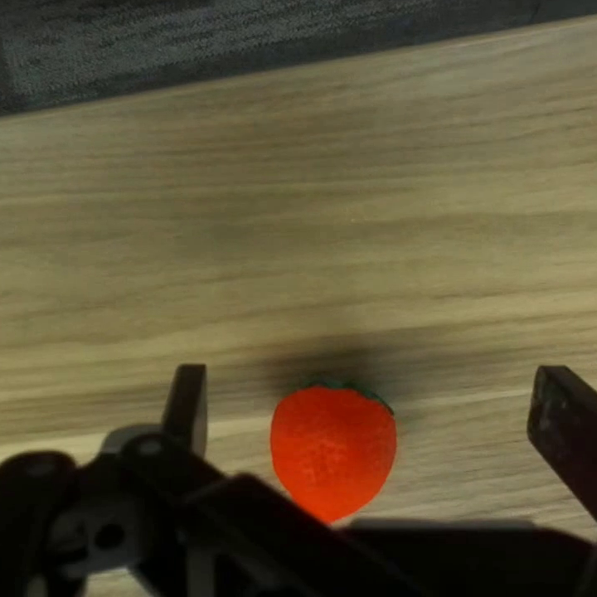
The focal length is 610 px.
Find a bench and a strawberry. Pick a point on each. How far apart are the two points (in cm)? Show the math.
Bench: pixel (304, 224), depth ~ 21.0 cm
Strawberry: pixel (332, 453), depth ~ 19.7 cm
Gap in the image plane ~ 7.6 cm
Depth gap = 21.0 - 19.7 = 1.3 cm
Distance = sqrt(gap in the image plane**2 + depth gap**2) = sqrt(7.6**2 + 1.3**2) = 7.7 cm
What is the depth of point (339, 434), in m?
0.198
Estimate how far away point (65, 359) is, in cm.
22.9
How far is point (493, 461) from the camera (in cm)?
24.8
